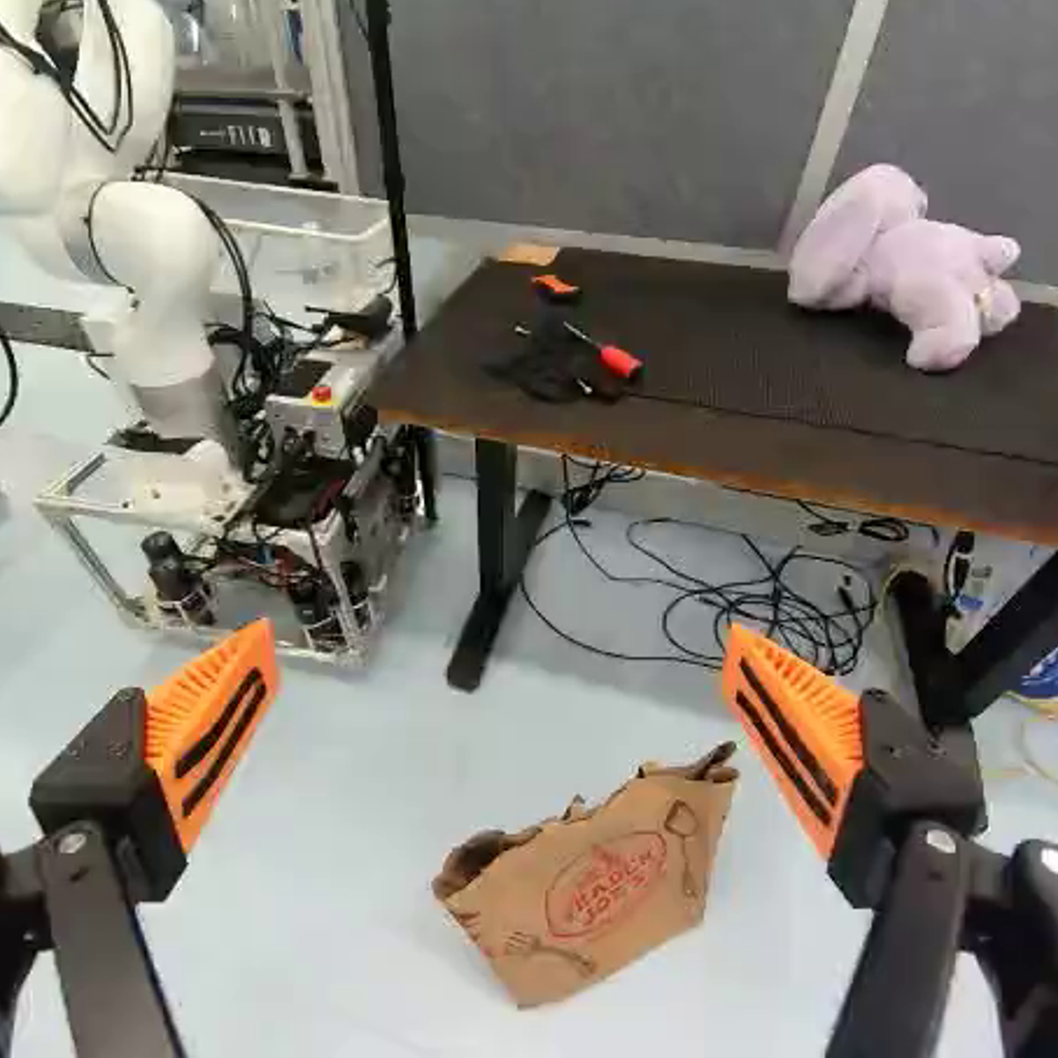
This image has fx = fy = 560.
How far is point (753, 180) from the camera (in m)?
0.960
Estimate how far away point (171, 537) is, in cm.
108.9
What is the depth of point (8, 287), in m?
2.565
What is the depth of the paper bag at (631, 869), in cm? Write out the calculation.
True size ≈ 33.5 cm
Endpoints: (472, 938), (720, 831)
Size in pixels = √((720 - 472)² + (938 - 831)²) = 270 px
Distance from the camera = focal length × true size / size in pixels = 560 × 33.5 / 270 = 69.5 cm
